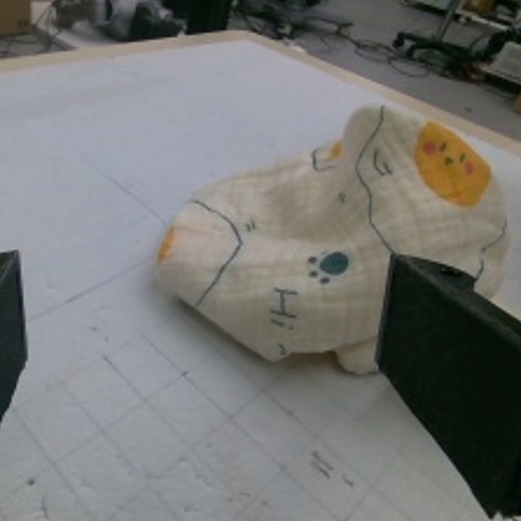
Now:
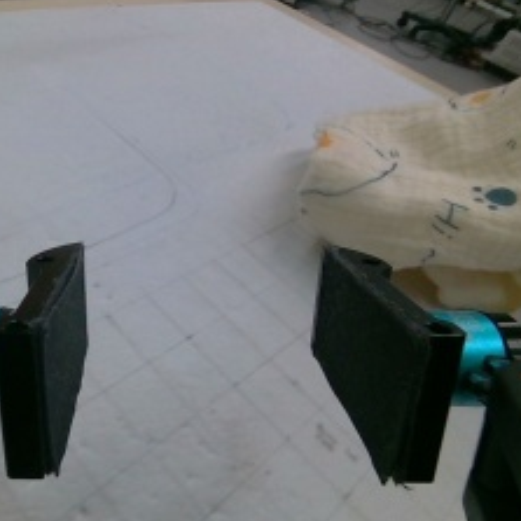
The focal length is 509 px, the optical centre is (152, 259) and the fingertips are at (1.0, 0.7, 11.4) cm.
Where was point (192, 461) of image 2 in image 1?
[190, 495]
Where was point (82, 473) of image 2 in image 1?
[84, 512]
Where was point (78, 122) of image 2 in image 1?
[74, 172]
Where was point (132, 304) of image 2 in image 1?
[128, 345]
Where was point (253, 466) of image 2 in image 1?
[249, 496]
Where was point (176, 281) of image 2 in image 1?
[170, 320]
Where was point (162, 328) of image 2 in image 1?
[158, 366]
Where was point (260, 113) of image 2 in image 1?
[251, 149]
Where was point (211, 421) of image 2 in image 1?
[207, 454]
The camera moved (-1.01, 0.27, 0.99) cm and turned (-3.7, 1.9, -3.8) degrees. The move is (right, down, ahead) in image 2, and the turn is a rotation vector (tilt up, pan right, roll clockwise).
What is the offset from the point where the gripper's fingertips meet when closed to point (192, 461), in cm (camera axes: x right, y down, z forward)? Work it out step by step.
Same point in image 1: (190, 495)
Lens distortion: small
With the camera's turn undone = (190, 495) rotated by (3.7, -1.9, 3.8) degrees = (158, 457)
Disparity in x = 158 - 192 = -34 px
Pixels from centre = 158 - 152 = 6 px
Depth = (focal length * move right - pixels from centre * move ahead) / disparity = (509 * (-1.01) - 6 * 0.99) / (-34) = (-514.09 - 5.94) / (-34) = -520.03 / (-34) = 15.3 cm
Right of the camera = (x - centre x) * depth / focal length = (192 - 152) * 15.3 / 509 = 1.2 cm
Down from the camera = (y - centre y) * depth / focal length = (461 - 259) * 15.3 / 509 = 6.1 cm
From the fingertips = (right, down, depth) - fingertips = (1.2, 6.1, 15.3) - (1.0, 0.7, 11.4) = (0.2, 5.4, 3.9) cm
If I closed now, would that point be between the fingertips? no
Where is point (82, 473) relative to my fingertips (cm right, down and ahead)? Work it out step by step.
Same point in image 1: (84, 512)
Lens distortion: small
With the camera's turn undone = (84, 512) rotated by (3.7, -1.9, 3.8) degrees = (54, 468)
Disparity in x = 54 - 82 = -28 px
Pixels from centre = 54 - 152 = -98 px
Depth = (focal length * move right - pixels from centre * move ahead) / disparity = (509 * (-1.01) - (-98) * 0.99) / (-28) = (-514.09 - (-97.02)) / (-28) = -417.07 / (-28) = 14.9 cm
Right of the camera = (x - centre x) * depth / focal length = (82 - 152) * 14.9 / 509 = -2.0 cm
Down from the camera = (y - centre y) * depth / focal length = (473 - 259) * 14.9 / 509 = 6.3 cm
From the fingertips = (right, down, depth) - fingertips = (-2.0, 6.3, 14.9) - (1.0, 0.7, 11.4) = (-3.0, 5.6, 3.5) cm
If I closed now, would that point be between the fingertips? no
